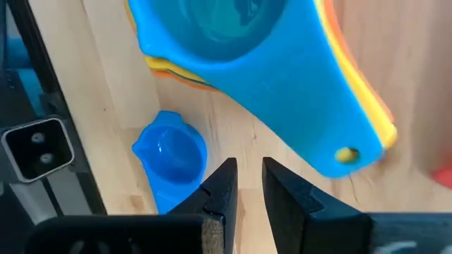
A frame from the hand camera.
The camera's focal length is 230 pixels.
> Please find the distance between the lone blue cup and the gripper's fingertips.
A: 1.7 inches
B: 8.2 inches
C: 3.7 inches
C
